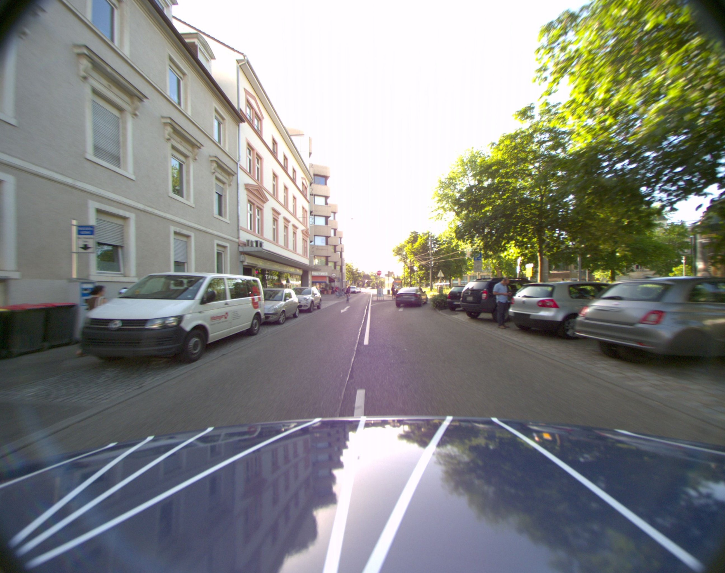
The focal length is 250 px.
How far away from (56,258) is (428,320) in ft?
39.8

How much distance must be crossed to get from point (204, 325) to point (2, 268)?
461cm

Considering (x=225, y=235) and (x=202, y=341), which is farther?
(x=225, y=235)

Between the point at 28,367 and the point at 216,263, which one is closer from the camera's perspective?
the point at 28,367

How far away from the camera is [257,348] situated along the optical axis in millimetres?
7236

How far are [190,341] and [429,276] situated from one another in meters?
50.7

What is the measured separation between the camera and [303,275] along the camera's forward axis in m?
32.5

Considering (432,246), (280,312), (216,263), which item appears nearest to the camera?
(280,312)

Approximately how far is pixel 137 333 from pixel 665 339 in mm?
8676

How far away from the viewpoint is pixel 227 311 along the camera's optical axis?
659 centimetres

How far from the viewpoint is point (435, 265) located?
165 feet

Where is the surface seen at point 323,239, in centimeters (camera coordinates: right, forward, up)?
(-794, 4984, 984)

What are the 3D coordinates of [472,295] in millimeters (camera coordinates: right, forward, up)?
(4142, 9694, -250)

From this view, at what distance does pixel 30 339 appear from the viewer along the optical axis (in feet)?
17.9

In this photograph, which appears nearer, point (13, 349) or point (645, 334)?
point (645, 334)

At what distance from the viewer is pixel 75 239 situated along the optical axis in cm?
657

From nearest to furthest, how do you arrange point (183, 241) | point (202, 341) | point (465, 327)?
1. point (202, 341)
2. point (465, 327)
3. point (183, 241)

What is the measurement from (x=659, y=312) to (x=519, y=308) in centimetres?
312

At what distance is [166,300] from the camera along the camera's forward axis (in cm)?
532

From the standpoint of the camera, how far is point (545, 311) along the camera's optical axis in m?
6.44

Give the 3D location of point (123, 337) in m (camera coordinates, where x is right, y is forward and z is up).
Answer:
(-4.28, 4.53, -0.86)

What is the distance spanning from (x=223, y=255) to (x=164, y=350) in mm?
10919

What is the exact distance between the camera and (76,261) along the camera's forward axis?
6.98m
